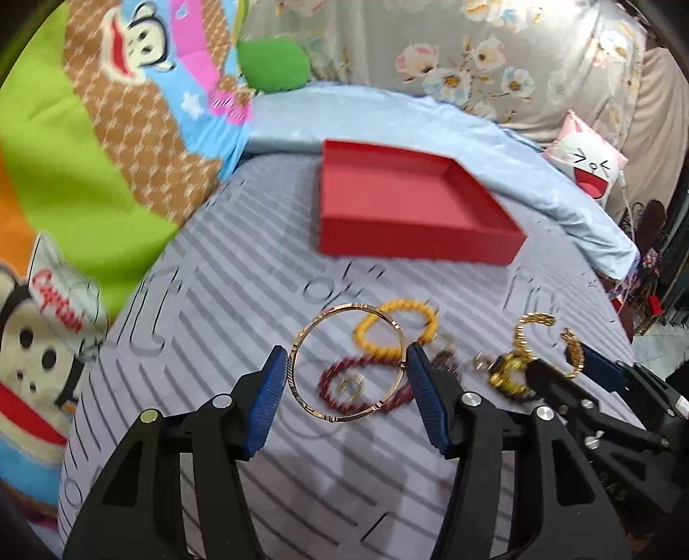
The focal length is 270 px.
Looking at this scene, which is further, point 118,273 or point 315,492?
point 118,273

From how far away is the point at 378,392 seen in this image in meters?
0.179

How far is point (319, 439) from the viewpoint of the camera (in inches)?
5.92

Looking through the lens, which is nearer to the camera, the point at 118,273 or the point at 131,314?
the point at 131,314

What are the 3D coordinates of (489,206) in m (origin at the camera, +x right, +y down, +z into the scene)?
(0.209, -0.105, 0.331)

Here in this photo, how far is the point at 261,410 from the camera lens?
8.1 centimetres

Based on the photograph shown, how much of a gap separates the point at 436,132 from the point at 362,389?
2.198 ft

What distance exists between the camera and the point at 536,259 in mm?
322

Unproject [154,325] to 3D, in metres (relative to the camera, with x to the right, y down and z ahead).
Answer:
(-0.163, 0.039, 0.183)

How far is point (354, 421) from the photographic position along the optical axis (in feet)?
0.532

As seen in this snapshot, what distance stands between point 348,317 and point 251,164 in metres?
0.334

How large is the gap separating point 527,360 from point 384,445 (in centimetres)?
10.6

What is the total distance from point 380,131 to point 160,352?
55.0 cm

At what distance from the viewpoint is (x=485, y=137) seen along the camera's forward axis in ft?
2.522

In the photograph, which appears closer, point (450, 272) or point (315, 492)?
point (315, 492)

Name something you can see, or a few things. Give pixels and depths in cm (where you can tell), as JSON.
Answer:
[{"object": "thin gold bangle", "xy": [349, 362]}, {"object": "dark red bead bracelet", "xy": [340, 381]}, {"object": "grey striped bedspread", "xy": [241, 302], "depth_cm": 21.6}, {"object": "yellow bead bracelet", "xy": [431, 324]}]

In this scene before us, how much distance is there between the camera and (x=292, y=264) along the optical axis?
253mm

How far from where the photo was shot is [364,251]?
0.265 metres
